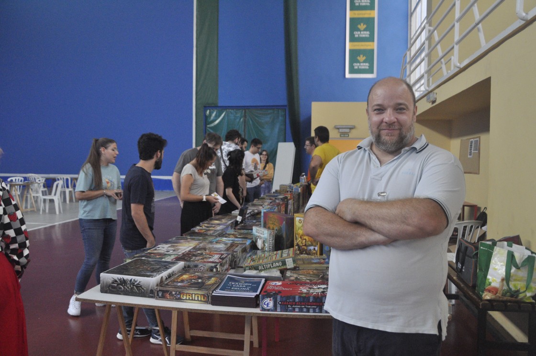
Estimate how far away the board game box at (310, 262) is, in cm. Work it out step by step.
Edges: (295, 262), (329, 262)
Actual span ≈ 20.7 cm
Span in the image = 329 - 295 = 34 px
Focal length ≈ 380 px
Depth = focal length * actual span / span in the image = 380 * 20.7 / 34 = 231.4 cm
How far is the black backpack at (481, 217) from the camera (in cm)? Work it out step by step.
Edges: (484, 207), (484, 226)
Actual span ≈ 22.7 cm
Span in the image = 226 - 207 = 19 px
Depth = focal length * actual span / span in the image = 380 * 22.7 / 19 = 454.0 cm
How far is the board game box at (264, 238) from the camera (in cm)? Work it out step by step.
Edges: (263, 227), (263, 251)
Actual span ≈ 16.2 cm
Span in the image = 251 - 227 = 24 px
Depth = focal length * actual span / span in the image = 380 * 16.2 / 24 = 256.5 cm
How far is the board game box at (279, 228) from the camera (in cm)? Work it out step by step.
Edges: (277, 212), (277, 250)
Actual span ≈ 26.7 cm
Span in the image = 250 - 212 = 38 px
Depth = focal length * actual span / span in the image = 380 * 26.7 / 38 = 267.0 cm
